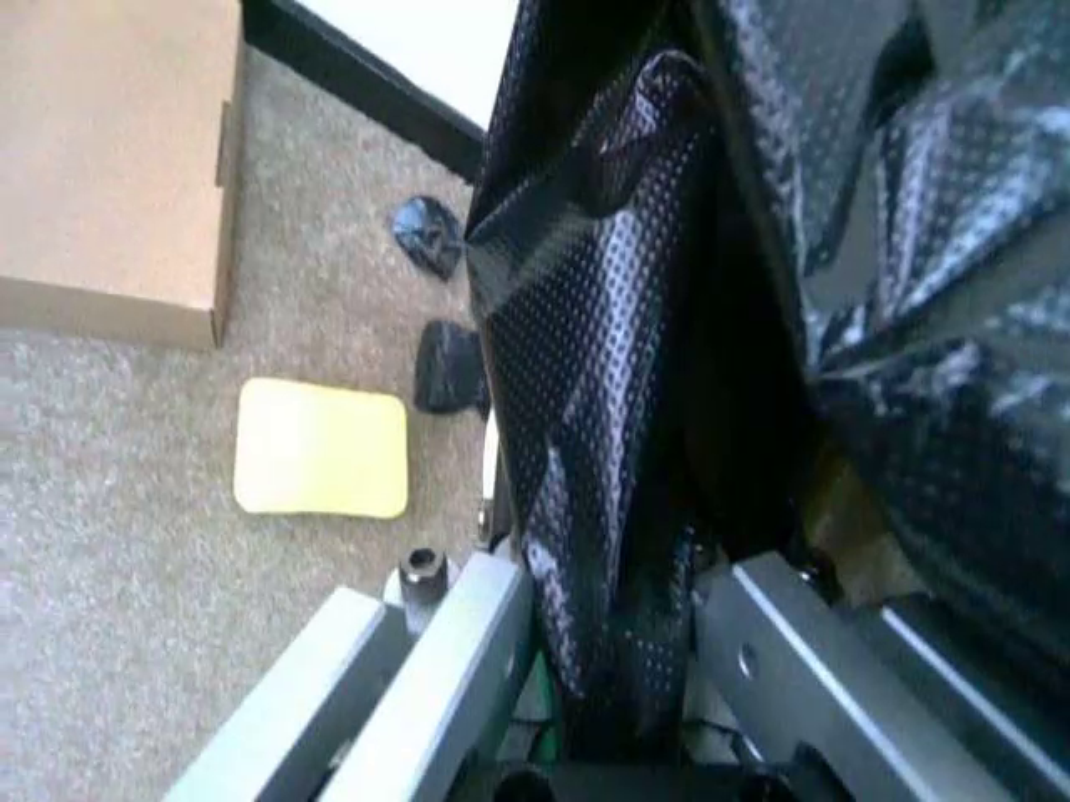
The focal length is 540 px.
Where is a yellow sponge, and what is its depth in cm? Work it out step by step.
Position in the image: (321, 450)
Opposite edges: (237, 444), (406, 451)
Span in pixels = sqrt((406 - 237)**2 + (451 - 444)**2) = 169 px
True span ~ 11.1 cm
Distance from the camera = focal length * true span / span in pixels = 540 * 11.1 / 169 = 35.5 cm
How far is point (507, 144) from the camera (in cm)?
9.8
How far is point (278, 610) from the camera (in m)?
0.361
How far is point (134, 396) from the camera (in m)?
0.348
